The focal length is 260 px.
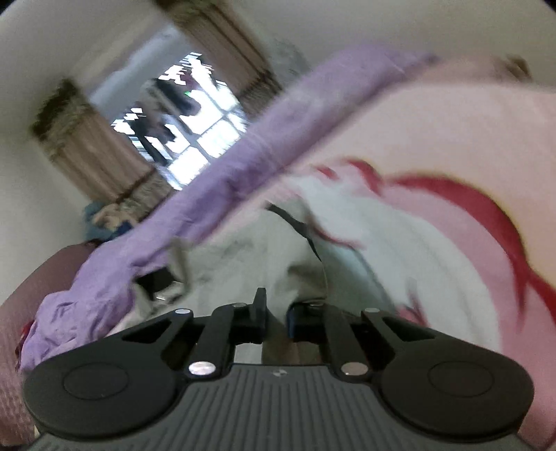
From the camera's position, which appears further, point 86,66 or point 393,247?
point 86,66

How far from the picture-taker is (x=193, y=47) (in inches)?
75.63

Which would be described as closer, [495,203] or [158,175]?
[495,203]

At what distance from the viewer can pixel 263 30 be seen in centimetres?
198.7

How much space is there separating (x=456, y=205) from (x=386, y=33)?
4.588 ft

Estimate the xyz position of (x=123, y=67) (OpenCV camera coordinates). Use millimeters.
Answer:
(-1748, -1867, 2094)

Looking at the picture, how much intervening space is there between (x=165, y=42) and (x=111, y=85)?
825 millimetres

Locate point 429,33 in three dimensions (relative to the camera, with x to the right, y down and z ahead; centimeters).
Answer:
(68.0, -90.6, 76.2)

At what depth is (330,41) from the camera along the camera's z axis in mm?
1455

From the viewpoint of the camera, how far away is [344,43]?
1.357 metres

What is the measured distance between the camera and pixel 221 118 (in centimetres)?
339.5

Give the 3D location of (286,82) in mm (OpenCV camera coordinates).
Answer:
(71, -1396, 2125)

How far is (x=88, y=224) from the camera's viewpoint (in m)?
2.126

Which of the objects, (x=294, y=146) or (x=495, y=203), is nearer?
(x=495, y=203)

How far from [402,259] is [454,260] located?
1.55 inches

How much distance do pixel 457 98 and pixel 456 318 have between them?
0.315 meters

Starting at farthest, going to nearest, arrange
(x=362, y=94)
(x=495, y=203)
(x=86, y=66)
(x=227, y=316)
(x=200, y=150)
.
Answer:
1. (x=200, y=150)
2. (x=86, y=66)
3. (x=362, y=94)
4. (x=495, y=203)
5. (x=227, y=316)

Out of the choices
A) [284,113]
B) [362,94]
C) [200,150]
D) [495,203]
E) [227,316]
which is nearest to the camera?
[227,316]

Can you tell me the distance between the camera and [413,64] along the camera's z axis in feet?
1.611

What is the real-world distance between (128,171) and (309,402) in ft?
8.414

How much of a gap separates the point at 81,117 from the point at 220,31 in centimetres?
160.1

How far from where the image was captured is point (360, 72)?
0.524 m

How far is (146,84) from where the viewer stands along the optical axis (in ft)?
7.838
